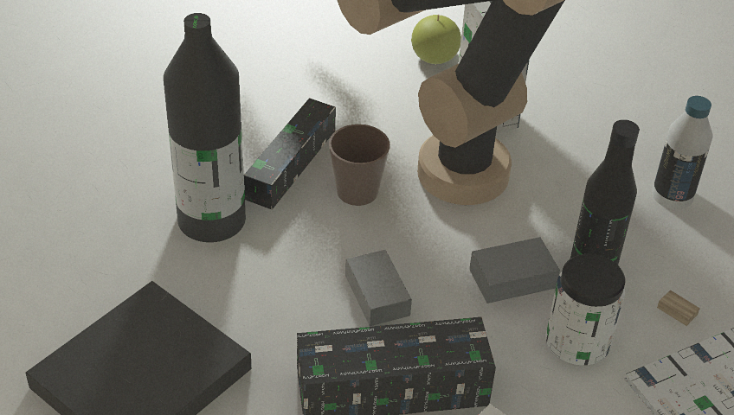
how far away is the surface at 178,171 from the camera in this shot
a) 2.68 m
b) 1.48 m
b
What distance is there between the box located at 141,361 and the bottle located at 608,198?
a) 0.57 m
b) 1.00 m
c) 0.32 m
a
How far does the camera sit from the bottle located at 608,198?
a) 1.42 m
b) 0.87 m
a
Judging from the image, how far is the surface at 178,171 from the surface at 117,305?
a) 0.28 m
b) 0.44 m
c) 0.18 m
c
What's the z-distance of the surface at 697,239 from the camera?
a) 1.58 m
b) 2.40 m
a
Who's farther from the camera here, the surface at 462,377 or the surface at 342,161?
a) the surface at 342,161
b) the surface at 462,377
a
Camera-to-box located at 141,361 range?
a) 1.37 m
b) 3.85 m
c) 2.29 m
a
